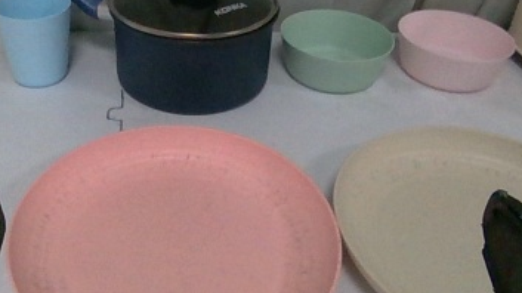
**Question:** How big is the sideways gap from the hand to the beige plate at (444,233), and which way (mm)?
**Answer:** right by 191

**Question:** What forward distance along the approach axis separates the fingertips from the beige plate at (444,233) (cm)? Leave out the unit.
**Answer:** 24.1

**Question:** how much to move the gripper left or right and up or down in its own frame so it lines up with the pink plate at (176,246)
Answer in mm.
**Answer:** left by 8, down by 258

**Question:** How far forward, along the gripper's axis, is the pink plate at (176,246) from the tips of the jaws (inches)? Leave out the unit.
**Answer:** 9.2

